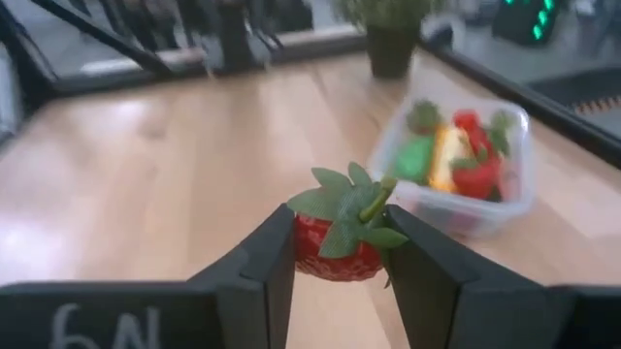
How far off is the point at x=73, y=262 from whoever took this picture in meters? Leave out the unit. 0.28
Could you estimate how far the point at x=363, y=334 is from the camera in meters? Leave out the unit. 0.22
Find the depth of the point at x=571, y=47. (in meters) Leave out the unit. 2.73
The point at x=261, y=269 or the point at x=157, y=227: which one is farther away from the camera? point at x=157, y=227
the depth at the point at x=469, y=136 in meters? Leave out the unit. 0.31
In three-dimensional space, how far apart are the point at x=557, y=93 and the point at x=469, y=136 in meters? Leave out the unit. 2.45
